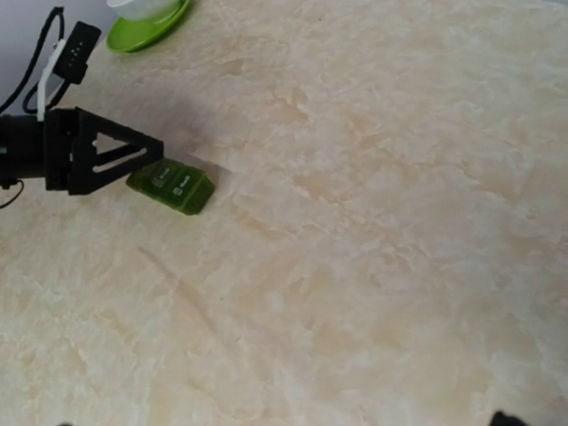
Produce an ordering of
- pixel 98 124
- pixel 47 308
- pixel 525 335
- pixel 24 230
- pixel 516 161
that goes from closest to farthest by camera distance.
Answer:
pixel 525 335 → pixel 516 161 → pixel 98 124 → pixel 47 308 → pixel 24 230

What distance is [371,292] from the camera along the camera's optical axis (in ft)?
0.98

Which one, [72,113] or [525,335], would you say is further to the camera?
[72,113]

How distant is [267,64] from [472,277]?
311 millimetres

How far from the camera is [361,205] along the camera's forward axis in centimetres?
33.7

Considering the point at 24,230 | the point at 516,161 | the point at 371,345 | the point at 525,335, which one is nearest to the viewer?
the point at 525,335

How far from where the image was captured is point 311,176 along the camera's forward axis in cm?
37.0

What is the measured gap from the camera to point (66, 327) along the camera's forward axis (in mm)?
395

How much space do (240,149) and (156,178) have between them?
82 millimetres

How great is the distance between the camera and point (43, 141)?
355 mm

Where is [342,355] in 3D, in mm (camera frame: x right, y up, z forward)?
(40, -92, 285)

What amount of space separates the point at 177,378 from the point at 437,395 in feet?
0.61

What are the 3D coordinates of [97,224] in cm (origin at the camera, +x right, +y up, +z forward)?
(-19.0, -1.1, 45.2)

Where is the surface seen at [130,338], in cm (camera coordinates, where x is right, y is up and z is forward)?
(-12.5, -10.4, 36.0)

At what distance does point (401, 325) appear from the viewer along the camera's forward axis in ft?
0.92

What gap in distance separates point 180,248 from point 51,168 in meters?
0.13

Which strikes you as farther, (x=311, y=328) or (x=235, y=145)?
(x=235, y=145)

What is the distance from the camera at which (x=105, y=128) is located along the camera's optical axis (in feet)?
1.14

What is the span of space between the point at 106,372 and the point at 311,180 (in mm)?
233

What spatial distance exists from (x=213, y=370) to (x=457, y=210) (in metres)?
0.21

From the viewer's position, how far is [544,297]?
25.1cm

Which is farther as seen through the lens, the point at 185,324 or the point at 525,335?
the point at 185,324

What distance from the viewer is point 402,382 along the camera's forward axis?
26.1 centimetres
